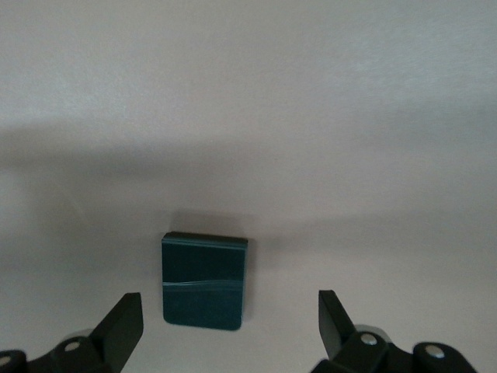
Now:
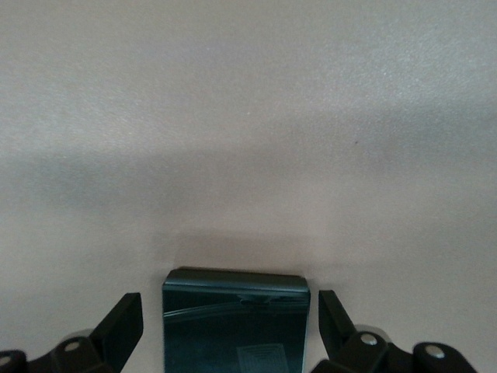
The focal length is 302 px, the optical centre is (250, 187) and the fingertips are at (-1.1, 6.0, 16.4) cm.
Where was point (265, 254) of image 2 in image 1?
[227, 225]
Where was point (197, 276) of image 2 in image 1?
[185, 236]
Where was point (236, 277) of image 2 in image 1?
[208, 238]
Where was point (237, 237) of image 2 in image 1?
[209, 214]
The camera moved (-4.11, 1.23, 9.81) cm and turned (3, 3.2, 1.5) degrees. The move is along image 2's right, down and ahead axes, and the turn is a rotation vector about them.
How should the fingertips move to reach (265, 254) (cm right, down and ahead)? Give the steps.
Match in image 1: (227, 225)
Lens distortion: small
Corrected for the turn = (227, 225) rotated by (-3, -3.2, -1.5) degrees = (211, 242)
Disparity in x = 211 − 265 = -54 px
Pixels from centre = 211 − 250 = -39 px
Depth = (focal length × move right − pixels from centre × move ahead) ÷ disparity = (302 × (-4.11) − (-39) × 9.81) ÷ (-54) = (-1241.22 − (-382.59)) ÷ (-54) = -858.63 ÷ (-54) = 15.9 cm
Right of the camera = (x − centre x) × depth ÷ focal length = (265 − 250) × 15.9 ÷ 302 = 0.8 cm
Down from the camera = (y − centre y) × depth ÷ focal length = (254 − 187) × 15.9 ÷ 302 = 3.5 cm
Offset = (right, down, depth) − fingertips = (0.8, 3.5, 15.9) − (-1.1, 6.0, 16.4) = (1.9, -2.5, -0.5) cm
Is that point where the fingertips would close? no
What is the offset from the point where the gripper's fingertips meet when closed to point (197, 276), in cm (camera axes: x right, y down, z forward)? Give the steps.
Match in image 1: (185, 236)
Lens distortion: small
Corrected for the turn = (185, 236) rotated by (-3, -3.2, -1.5) degrees = (168, 255)
Disparity in x = 168 − 197 = -29 px
Pixels from centre = 168 − 250 = -82 px
Depth = (focal length × move right − pixels from centre × move ahead) ÷ disparity = (302 × (-4.11) − (-82) × 9.81) ÷ (-29) = (-1241.22 − (-804.42)) ÷ (-29) = -436.8 ÷ (-29) = 15.1 cm
Right of the camera = (x − centre x) × depth ÷ focal length = (197 − 250) × 15.1 ÷ 302 = -2.6 cm
Down from the camera = (y − centre y) × depth ÷ focal length = (276 − 187) × 15.1 ÷ 302 = 4.4 cm
Offset = (right, down, depth) − fingertips = (-2.6, 4.4, 15.1) − (-1.1, 6.0, 16.4) = (-1.5, -1.6, -1.3) cm
Is that point where the fingertips would close? maybe
